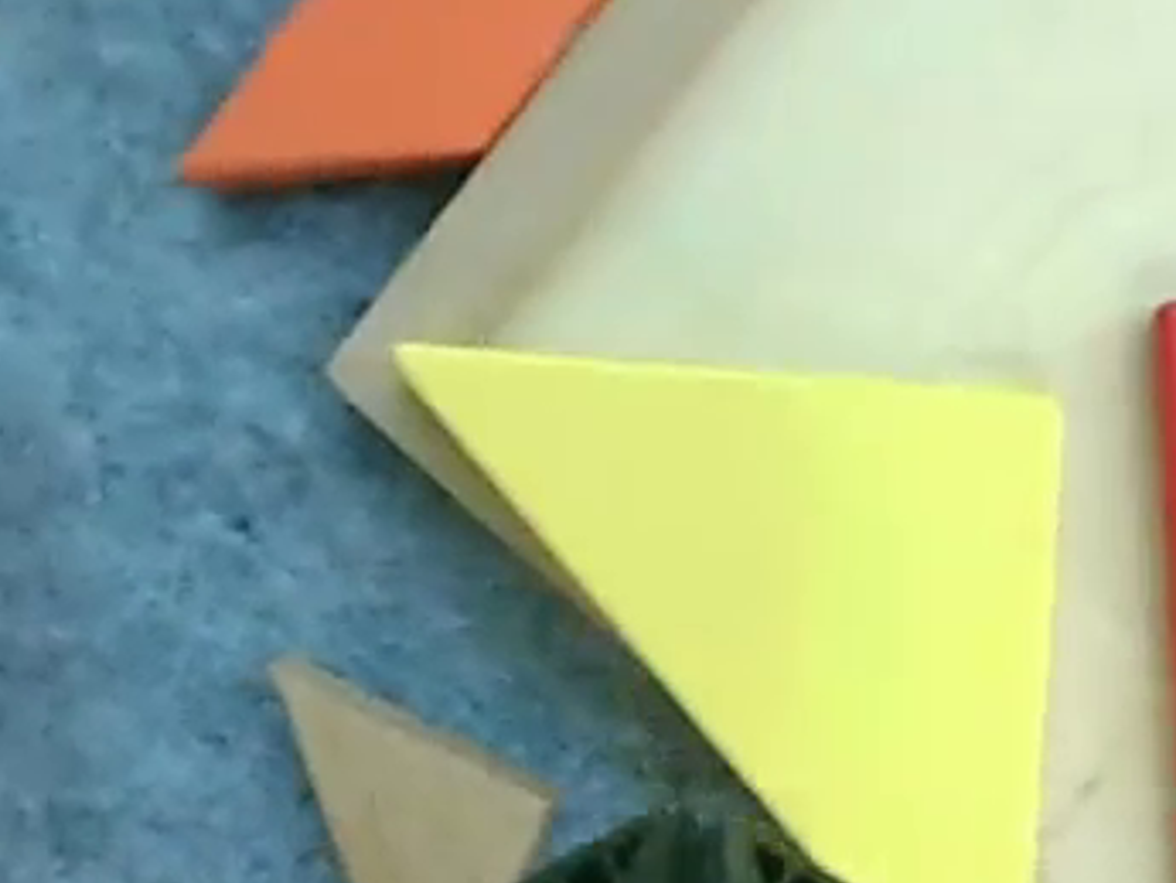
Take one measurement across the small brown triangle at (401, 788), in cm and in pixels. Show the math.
Physical size ≈ 1.9 cm
Edges: (327, 817), (490, 755)
Size in the image = √((490 − 327)² + (817 − 755)²) = 174 px
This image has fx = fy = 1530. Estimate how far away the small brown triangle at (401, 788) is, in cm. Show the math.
Distance from the camera = focal length × physical size / size in the image = 1530 × 1.9 / 174 = 16.7 cm
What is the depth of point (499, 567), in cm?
16.9
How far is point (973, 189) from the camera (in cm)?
15.8
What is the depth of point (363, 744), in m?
0.164
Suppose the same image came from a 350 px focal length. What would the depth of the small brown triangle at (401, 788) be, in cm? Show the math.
Distance from the camera = focal length × physical size / size in the image = 350 × 1.9 / 174 = 3.8 cm
